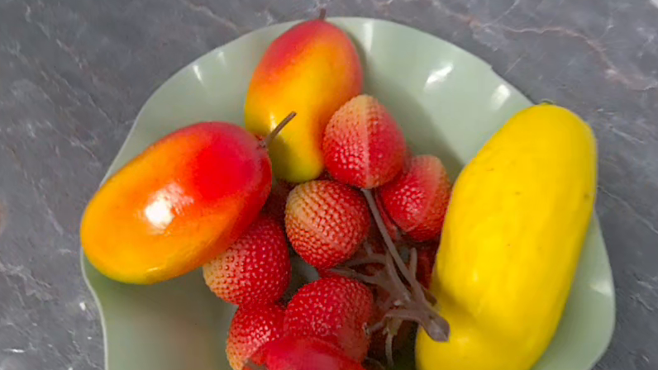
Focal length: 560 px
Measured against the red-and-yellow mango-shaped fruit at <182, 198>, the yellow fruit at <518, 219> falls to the right in the image.
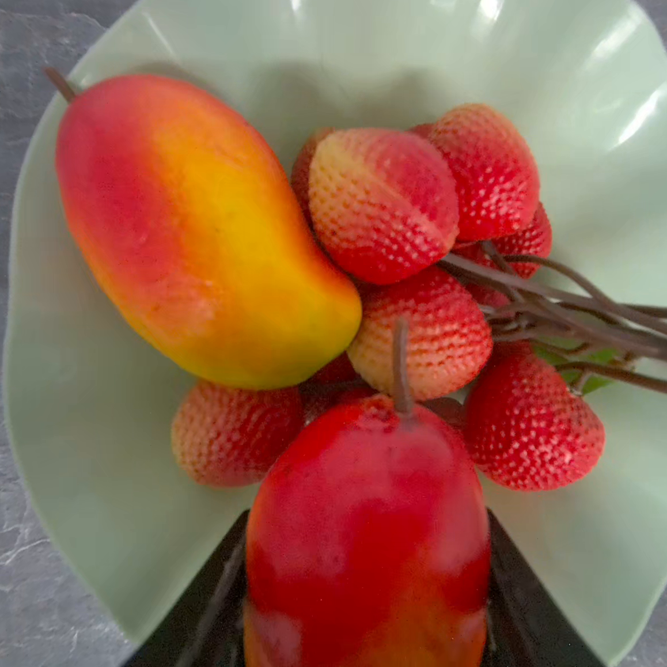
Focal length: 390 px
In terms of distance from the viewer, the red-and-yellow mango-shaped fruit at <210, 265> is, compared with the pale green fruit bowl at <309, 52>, closer.
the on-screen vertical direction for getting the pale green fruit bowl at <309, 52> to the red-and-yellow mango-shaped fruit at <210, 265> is down
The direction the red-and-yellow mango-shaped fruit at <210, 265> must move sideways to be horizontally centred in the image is right.
